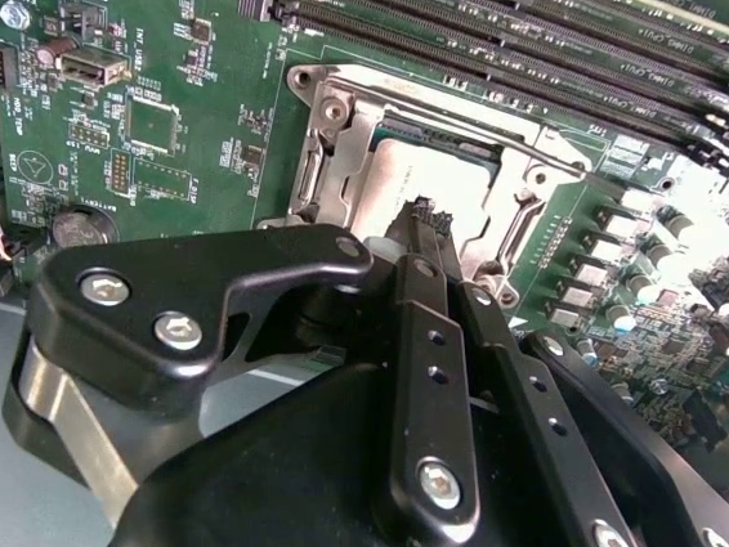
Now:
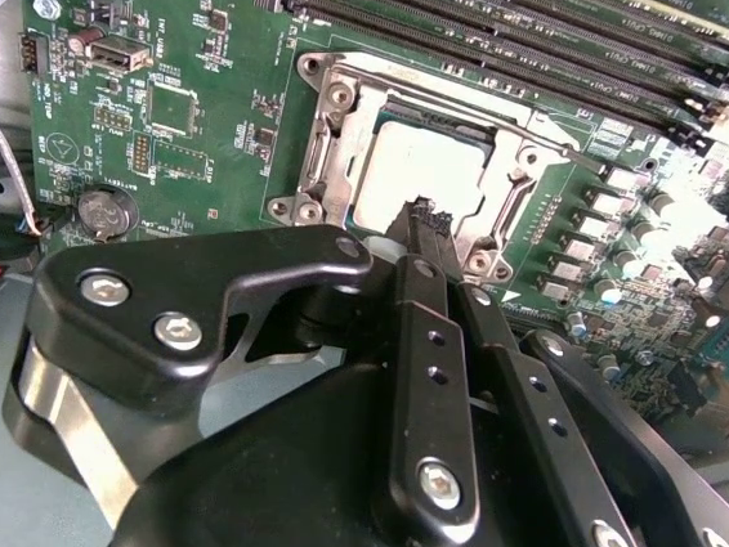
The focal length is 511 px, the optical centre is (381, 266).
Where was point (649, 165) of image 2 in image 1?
[666, 184]
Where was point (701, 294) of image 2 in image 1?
[720, 320]
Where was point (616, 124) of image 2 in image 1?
[631, 141]
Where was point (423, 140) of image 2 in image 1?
[423, 159]
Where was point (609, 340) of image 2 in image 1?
[622, 368]
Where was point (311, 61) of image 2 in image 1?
[302, 73]
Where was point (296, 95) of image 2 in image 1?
[286, 111]
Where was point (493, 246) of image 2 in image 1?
[499, 271]
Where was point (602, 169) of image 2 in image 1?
[615, 189]
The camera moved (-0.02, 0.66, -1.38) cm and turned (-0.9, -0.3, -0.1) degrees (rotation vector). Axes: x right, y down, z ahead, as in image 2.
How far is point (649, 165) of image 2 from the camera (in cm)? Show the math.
Same point in image 1: (666, 184)
Lens distortion: small
Without the rotation = (666, 184) rotated by (0.9, 0.3, 0.1) degrees = (670, 176)
Shift in x = 670 − 649 = 21 px
Pixels from centre = 670 − 381 = 289 px
Depth = (focal length × move right − pixels from centre × move ahead) ÷ shift = (511 × (-0.02) − 289 × (-1.38)) ÷ 21 = (-10.22 − (-398.82)) ÷ 21 = 388.6 ÷ 21 = 18.5 cm
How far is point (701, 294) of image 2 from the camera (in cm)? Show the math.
Same point in image 1: (720, 320)
Lens distortion: small
Without the rotation = (720, 320) rotated by (0.9, 0.3, 0.1) degrees = (723, 313)
Shift in x = 723 − 701 = 22 px
Pixels from centre = 723 − 381 = 342 px
Depth = (focal length × move right − pixels from centre × move ahead) ÷ shift = (511 × (-0.02) − 342 × (-1.38)) ÷ 22 = (-10.22 − (-471.96)) ÷ 22 = 461.74 ÷ 22 = 21.0 cm
